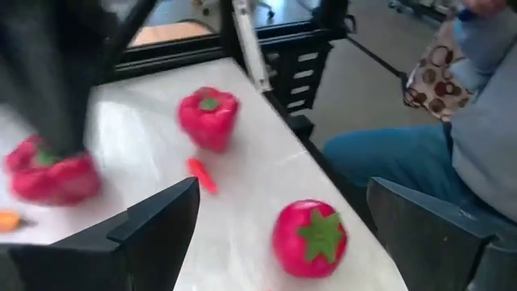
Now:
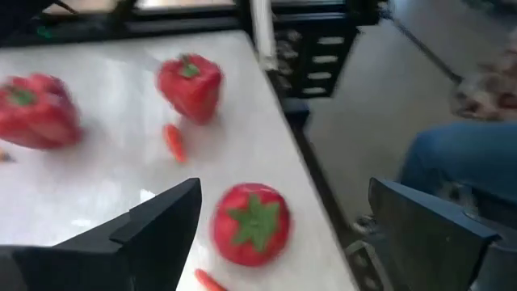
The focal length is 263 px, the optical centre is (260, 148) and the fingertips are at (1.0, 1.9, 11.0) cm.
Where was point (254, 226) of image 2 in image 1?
[320, 239]
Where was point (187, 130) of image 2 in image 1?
[207, 161]
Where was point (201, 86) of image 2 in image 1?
[225, 117]
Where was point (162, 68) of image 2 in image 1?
[181, 104]
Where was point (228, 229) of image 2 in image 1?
[296, 246]
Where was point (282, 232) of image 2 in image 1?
[342, 242]
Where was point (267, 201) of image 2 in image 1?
[328, 214]
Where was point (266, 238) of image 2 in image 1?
[334, 249]
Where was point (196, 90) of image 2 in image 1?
[221, 122]
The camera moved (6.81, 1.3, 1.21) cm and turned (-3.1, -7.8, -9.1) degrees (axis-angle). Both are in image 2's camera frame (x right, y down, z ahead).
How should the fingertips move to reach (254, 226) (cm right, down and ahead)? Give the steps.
Match in image 1: (320, 239)
Lens distortion: small
Corrected for the turn = (320, 239) rotated by (3.1, 7.8, 9.1) degrees = (343, 238)
Parallax in x = 343 - 254 = 89 px
Pixels from centre = 343 - 260 = 83 px
Depth = (focal length * move right - pixels from centre * move ahead) / parallax = (263 * 6.81 - 83 * 1.21) / 89 = (1791.03 - 100.43) / 89 = 1690.6 / 89 = 19.0 cm
Right of the camera = (x - centre x) * depth / focal length = (254 - 260) * 19.0 / 263 = -0.4 cm
Down from the camera = (y - centre y) * depth / focal length = (226 - 148) * 19.0 / 263 = 5.6 cm
From the fingertips = (right, down, depth) - fingertips = (-0.4, 5.6, 19.0) - (1.0, 1.9, 11.0) = (-1.4, 3.7, 8.0) cm
If I closed now, would that point be between the fingertips? no
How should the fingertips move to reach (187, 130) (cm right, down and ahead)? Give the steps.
Match in image 1: (207, 161)
Lens distortion: small
Corrected for the turn = (207, 161) rotated by (3.1, 7.8, 9.1) degrees = (243, 141)
Parallax in x = 243 - 187 = 56 px
Pixels from centre = 243 - 260 = -17 px
Depth = (focal length * move right - pixels from centre * move ahead) / parallax = (263 * 6.81 - (-17) * 1.21) / 56 = (1791.03 - (-20.57)) / 56 = 1811.6 / 56 = 32.4 cm
Right of the camera = (x - centre x) * depth / focal length = (187 - 260) * 32.4 / 263 = -9.0 cm
Down from the camera = (y - centre y) * depth / focal length = (130 - 148) * 32.4 / 263 = -2.2 cm
From the fingertips = (right, down, depth) - fingertips = (-9.0, -2.2, 32.4) - (1.0, 1.9, 11.0) = (-10.0, -4.1, 21.4) cm
If I closed now, would that point be between the fingertips? no
